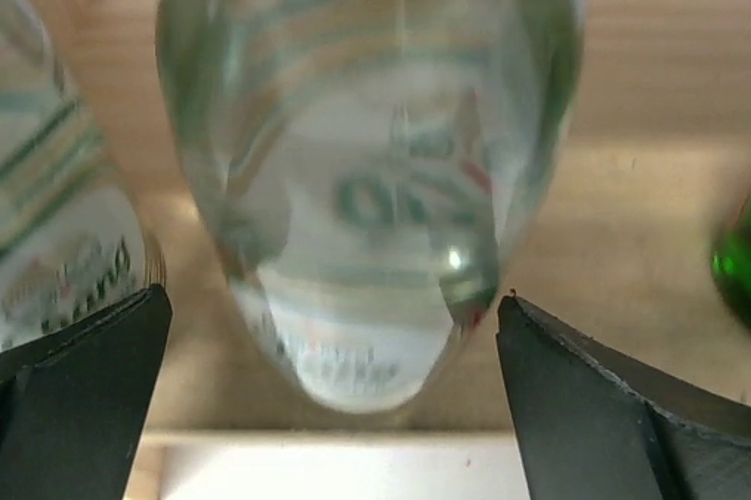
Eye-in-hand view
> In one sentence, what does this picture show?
Two dark gripper fingers sit on either side of a clear, shiny container with blurry printed lettering, with a similar container to the left and part of a green object to the right.
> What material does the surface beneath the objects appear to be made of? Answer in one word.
Wood
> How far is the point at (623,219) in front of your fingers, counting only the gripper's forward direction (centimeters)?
5 cm
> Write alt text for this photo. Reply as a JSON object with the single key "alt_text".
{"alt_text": "Blurry close-up of a clear, labelled container between two dark gripper fingers, with another clear container at the left and a shiny green object at the right edge."}
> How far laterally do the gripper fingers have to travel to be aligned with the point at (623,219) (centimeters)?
right by 10 cm
